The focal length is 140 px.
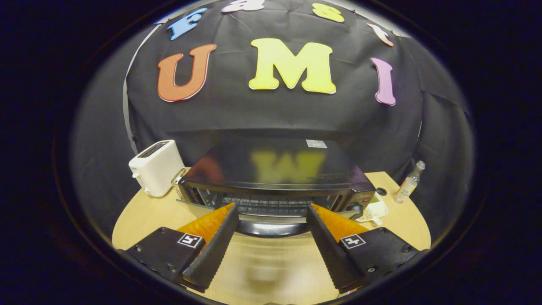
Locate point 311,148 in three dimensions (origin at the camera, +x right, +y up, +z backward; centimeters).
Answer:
(8.7, 1.5, -31.4)

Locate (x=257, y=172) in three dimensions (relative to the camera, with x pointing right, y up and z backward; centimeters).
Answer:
(-2.9, -3.4, -21.9)

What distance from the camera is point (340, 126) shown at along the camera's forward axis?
1.767ft

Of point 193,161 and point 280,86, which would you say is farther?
point 193,161

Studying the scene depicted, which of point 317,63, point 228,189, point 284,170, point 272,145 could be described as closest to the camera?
point 228,189

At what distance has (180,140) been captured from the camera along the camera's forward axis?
0.512 meters

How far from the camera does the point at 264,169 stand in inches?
9.04

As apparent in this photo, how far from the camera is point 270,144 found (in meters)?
0.337

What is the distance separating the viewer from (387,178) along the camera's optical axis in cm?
46.7

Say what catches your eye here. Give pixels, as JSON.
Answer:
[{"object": "wire rack", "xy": [266, 206]}]

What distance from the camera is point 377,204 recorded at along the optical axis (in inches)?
12.91

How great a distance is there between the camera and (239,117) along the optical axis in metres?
0.508

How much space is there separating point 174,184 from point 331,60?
2.531 feet

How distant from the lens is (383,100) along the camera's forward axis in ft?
1.507

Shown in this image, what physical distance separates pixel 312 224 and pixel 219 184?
0.142 metres

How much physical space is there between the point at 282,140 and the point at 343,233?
1.008 feet

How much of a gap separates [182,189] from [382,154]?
0.889 metres

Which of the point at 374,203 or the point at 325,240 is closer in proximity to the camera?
the point at 325,240
